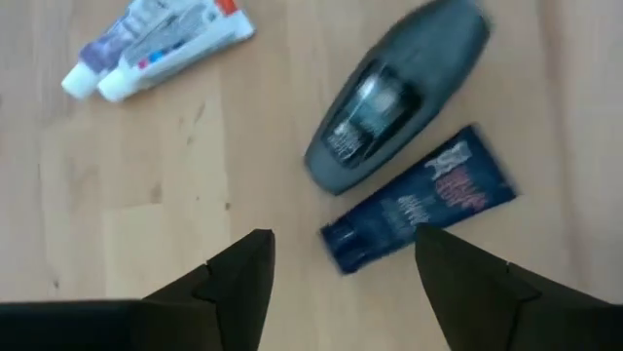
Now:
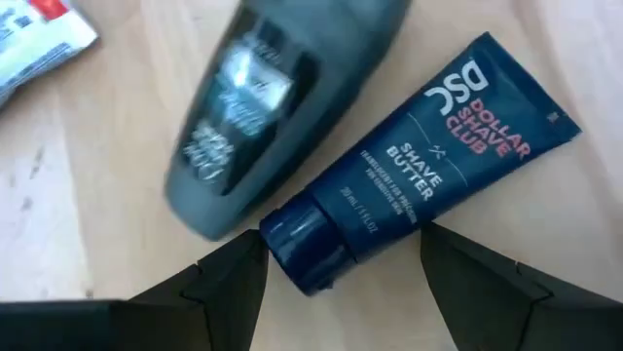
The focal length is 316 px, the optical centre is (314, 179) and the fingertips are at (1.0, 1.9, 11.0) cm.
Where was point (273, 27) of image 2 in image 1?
[390, 70]
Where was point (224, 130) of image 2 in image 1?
[356, 132]
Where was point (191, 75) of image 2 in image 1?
[317, 71]
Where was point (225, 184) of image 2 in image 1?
[354, 163]
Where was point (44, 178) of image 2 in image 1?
[204, 124]
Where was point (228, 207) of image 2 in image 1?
[351, 176]
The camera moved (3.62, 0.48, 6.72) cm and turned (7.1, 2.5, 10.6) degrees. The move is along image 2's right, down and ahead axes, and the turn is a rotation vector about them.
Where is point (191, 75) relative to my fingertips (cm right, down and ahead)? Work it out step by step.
Same point in image 1: (317, 71)
Lens distortion: small
Without the rotation = (317, 71) rotated by (-7.1, -2.5, -10.6) degrees = (288, 115)
Disparity in x = 288 - 191 = 97 px
Pixels from centre = 288 - 314 = -26 px
Depth = (focal length * move right - pixels from centre * move ahead) / disparity = (316 * 3.62 - (-26) * 6.72) / 97 = (1143.92 - (-174.72)) / 97 = 1318.64 / 97 = 13.6 cm
Right of the camera = (x - centre x) * depth / focal length = (191 - 314) * 13.6 / 316 = -5.3 cm
Down from the camera = (y - centre y) * depth / focal length = (75 - 179) * 13.6 / 316 = -4.5 cm
Offset = (right, down, depth) - fingertips = (-5.3, -4.5, 13.6) - (1.0, 1.9, 11.0) = (-6.3, -6.4, 2.6) cm
Would the fingertips close on that exact spot? no
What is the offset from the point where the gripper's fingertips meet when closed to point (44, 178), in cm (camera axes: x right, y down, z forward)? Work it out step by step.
Same point in image 1: (204, 124)
Lens distortion: small
Without the rotation = (204, 124) rotated by (-7.1, -2.5, -10.6) degrees = (185, 185)
Disparity in x = 185 - 44 = 141 px
Pixels from centre = 185 - 314 = -129 px
Depth = (focal length * move right - pixels from centre * move ahead) / disparity = (316 * 3.62 - (-129) * 6.72) / 141 = (1143.92 - (-866.88)) / 141 = 2010.8 / 141 = 14.3 cm
Right of the camera: about -12.4 cm
Down from the camera: about 0.0 cm
Offset = (right, down, depth) - fingertips = (-12.4, 0.0, 14.3) - (1.0, 1.9, 11.0) = (-13.4, -1.9, 3.3) cm
Would the fingertips close on that exact spot? no
